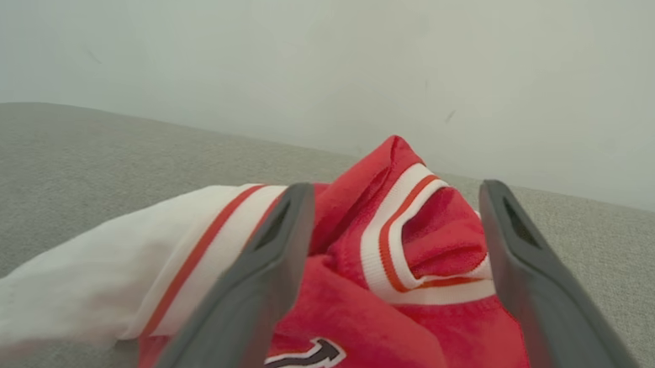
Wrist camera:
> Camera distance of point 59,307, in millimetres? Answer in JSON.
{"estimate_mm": 138}
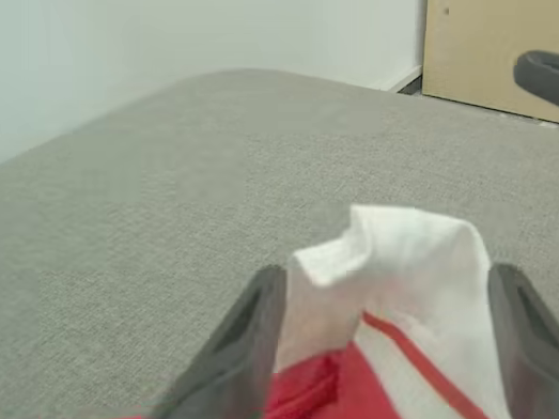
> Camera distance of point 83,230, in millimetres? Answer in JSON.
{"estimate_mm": 306}
